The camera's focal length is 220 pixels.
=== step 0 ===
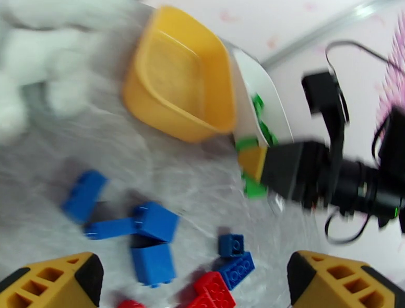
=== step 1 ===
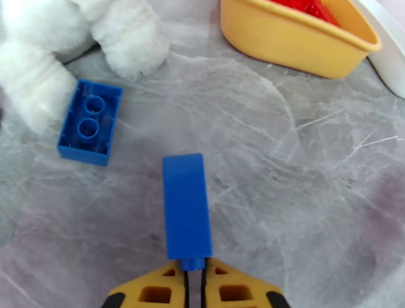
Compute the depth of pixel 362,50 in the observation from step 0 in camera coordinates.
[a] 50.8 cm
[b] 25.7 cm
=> a
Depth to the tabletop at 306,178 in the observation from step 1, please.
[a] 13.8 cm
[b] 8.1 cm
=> a
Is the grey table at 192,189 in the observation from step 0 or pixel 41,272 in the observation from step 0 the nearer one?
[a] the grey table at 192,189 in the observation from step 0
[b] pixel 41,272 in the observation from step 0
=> b
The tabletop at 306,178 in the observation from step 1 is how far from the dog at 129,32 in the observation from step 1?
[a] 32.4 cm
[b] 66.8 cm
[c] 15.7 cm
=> c
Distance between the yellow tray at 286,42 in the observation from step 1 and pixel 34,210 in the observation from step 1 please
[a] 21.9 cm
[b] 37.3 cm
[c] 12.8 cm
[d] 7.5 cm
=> a
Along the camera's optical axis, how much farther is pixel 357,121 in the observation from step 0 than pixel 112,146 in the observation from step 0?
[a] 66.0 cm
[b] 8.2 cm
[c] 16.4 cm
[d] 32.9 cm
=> d
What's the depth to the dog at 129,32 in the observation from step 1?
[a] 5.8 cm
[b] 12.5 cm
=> b
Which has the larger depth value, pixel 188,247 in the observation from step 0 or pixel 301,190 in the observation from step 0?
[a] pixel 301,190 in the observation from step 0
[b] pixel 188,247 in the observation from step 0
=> b
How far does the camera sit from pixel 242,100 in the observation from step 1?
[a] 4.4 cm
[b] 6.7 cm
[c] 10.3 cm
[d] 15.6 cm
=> d
